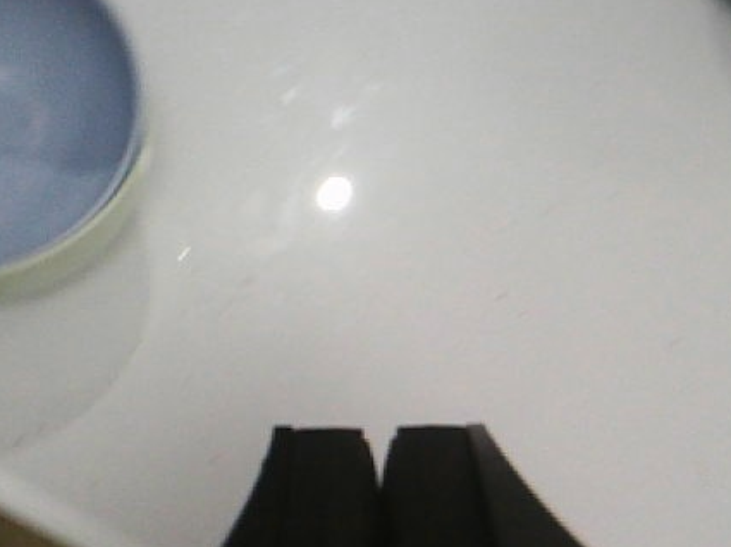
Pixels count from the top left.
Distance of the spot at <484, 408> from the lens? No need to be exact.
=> The spot at <484, 408> appears at a camera distance of 15 in.
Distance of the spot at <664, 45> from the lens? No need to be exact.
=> The spot at <664, 45> appears at a camera distance of 19 in.
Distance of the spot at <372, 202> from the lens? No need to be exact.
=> The spot at <372, 202> appears at a camera distance of 16 in.
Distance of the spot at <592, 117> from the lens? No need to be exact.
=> The spot at <592, 117> appears at a camera distance of 18 in.
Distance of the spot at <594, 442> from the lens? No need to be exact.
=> The spot at <594, 442> appears at a camera distance of 14 in.
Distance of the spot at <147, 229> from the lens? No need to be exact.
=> The spot at <147, 229> appears at a camera distance of 16 in.
